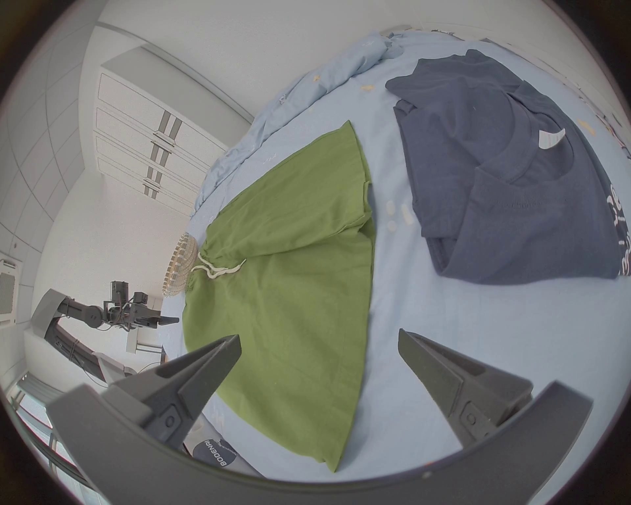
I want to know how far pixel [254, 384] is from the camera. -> Roughly 16.9 centimeters.
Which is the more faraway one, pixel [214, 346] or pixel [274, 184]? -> Pixel [274, 184] is farther.
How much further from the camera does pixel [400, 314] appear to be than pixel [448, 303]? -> 2.0 centimeters behind.
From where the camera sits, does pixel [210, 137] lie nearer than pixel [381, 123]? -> Nope
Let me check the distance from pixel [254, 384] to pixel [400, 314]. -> ~18.6 centimeters
